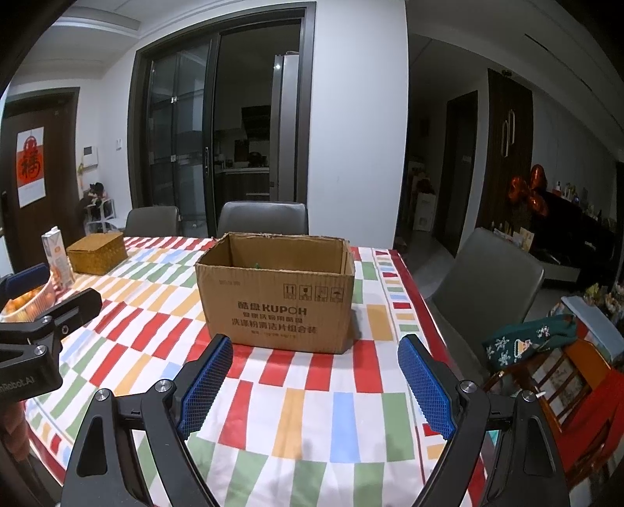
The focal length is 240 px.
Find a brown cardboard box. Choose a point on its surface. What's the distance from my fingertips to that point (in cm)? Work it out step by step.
Where the fingertips would meet: pixel (317, 335), depth ≈ 12.9 cm
Brown cardboard box: pixel (269, 291), depth ≈ 32.7 cm
Forward = object depth - fingertip depth = 32.7 - 12.9 = 19.8 cm
Right of the fingertips ≈ -6.4 cm
Down from the fingertips ≈ -0.5 cm
Total distance = sqrt(forward^2 + right^2 + down^2) = sqrt(19.8^2 + (-6.4)^2 + (-0.5)^2) = 20.8 cm
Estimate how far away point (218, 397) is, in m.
0.289
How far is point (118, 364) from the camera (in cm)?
29.7
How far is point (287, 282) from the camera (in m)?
0.318
